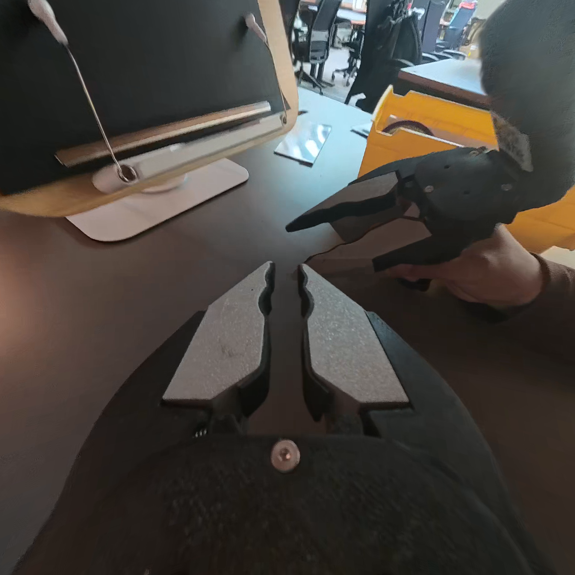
Measured from the camera, the farther of the dark table at 93,295 and point 251,202 is point 251,202.
From where the picture was taken, point 204,308 is about 0.216 metres away.
The camera is separated from point 53,309 by 0.196 metres.
The Euclidean distance from point 419,304 to point 417,75 measures 1.615 metres.
Point 456,292 appears at a camera distance of 0.227 metres.
